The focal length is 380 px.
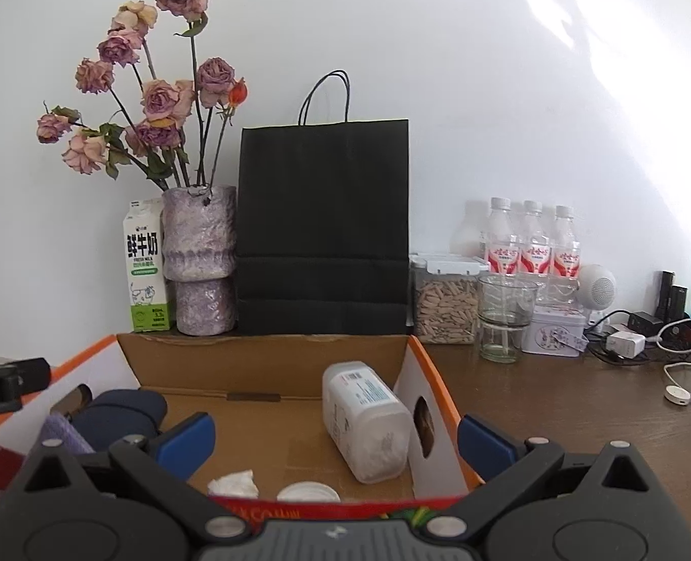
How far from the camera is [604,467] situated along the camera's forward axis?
2.47 inches

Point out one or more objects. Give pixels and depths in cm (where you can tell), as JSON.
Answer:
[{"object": "crumpled tissue", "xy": [235, 484]}, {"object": "white lid", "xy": [308, 493]}, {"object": "white plastic bottle", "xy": [365, 417], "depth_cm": 24.3}, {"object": "brown wooden table", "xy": [566, 417], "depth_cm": 32.8}, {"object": "open cardboard box", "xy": [261, 361], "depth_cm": 37.3}]

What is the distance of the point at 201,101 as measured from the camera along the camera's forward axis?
461mm

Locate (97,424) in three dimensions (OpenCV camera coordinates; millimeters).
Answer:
(-175, 96, 208)

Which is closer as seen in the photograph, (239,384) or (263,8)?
(239,384)

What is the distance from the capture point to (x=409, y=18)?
563 mm

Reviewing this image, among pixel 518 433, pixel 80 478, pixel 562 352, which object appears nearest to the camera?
pixel 80 478

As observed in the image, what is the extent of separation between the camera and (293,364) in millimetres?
373

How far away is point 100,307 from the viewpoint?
72.3cm

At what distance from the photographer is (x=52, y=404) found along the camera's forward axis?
0.783 ft

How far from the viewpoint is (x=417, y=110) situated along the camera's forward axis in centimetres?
59.5

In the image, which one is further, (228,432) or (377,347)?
(377,347)

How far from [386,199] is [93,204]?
63.0 centimetres

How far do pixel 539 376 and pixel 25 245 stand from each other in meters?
1.149

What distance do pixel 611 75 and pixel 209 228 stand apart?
2.692ft

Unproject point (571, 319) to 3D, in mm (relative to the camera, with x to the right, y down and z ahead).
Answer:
(338, 48, 489)

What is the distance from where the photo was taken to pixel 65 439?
127mm

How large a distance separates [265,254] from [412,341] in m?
0.286
